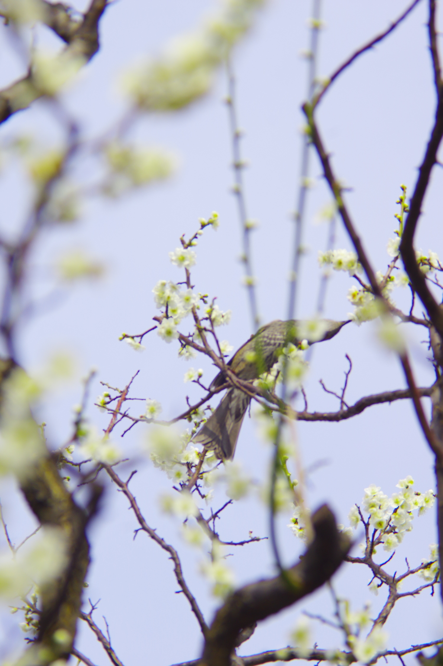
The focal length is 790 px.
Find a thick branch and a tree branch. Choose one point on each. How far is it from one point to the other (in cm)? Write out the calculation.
Thick branch: at (361, 405), depth ≈ 110.0 cm
Tree branch: at (162, 545), depth ≈ 116.3 cm
Offset across the image ≈ 35.5 cm
Depth offset = 116.3 - 110.0 = 6.3 cm
Straight-line distance = √(offset across the image² + depth offset²) = √(35.5² + 6.3²) = 36.1 cm
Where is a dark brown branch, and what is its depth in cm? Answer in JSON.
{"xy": [76, 567], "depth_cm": 91.5}
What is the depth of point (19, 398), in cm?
68.1
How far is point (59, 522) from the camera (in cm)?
94.5
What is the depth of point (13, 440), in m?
0.680
